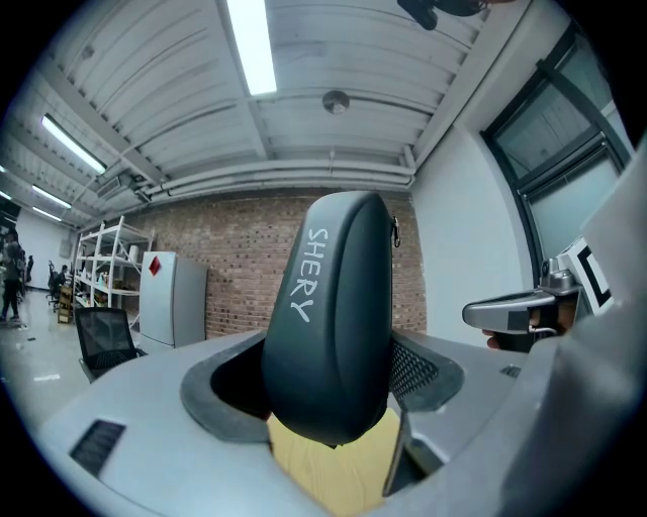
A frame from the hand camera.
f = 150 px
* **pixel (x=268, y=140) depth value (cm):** 144.5
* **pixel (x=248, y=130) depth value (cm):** 114.1
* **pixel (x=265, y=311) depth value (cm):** 151.9
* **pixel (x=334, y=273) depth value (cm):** 8.1
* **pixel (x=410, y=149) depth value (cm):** 155.6
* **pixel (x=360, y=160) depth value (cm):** 180.7
